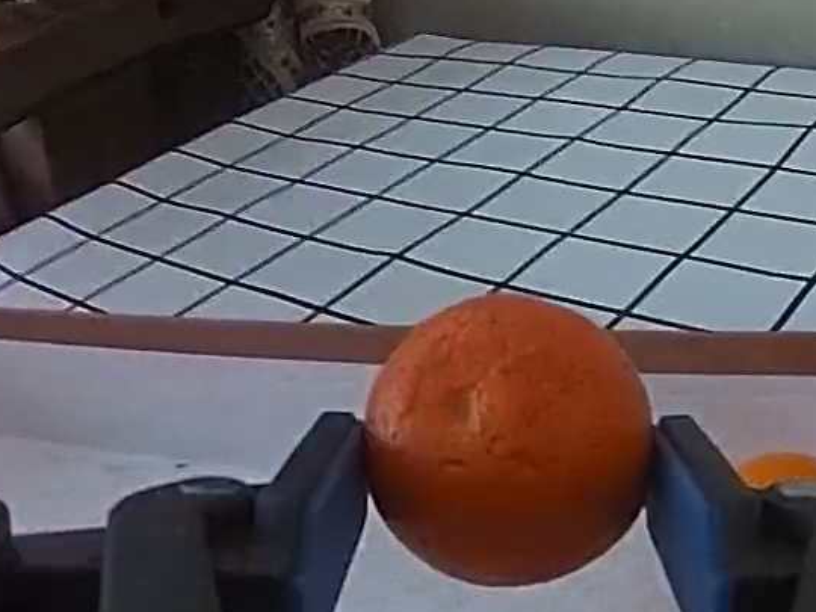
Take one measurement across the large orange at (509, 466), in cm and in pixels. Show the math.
Physical size ≈ 3.8 cm
Opposite edges: (509, 295), (509, 588)
Apparent size = 588 - 295 = 293 px
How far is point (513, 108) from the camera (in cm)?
53.6
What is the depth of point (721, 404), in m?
0.242
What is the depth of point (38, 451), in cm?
30.1
